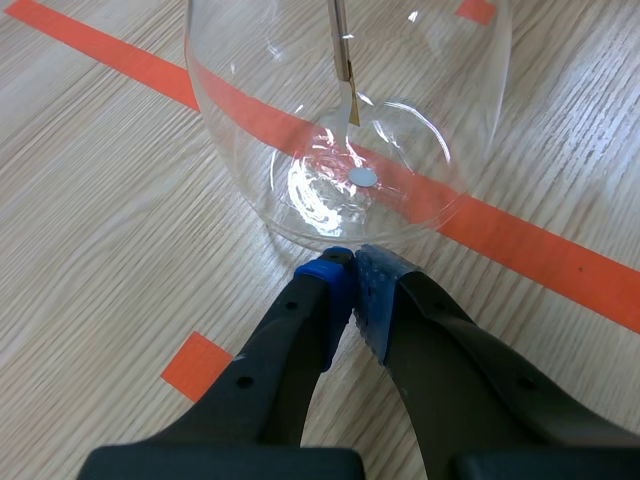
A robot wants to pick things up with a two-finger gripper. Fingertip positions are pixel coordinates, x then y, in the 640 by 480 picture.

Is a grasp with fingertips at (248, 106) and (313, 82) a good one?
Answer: No

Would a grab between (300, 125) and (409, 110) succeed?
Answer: Yes

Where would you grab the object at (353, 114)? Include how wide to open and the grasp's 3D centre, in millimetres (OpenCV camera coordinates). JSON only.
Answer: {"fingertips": [[316, 122], [387, 97]], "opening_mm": 34, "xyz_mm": [13, -63, 178]}

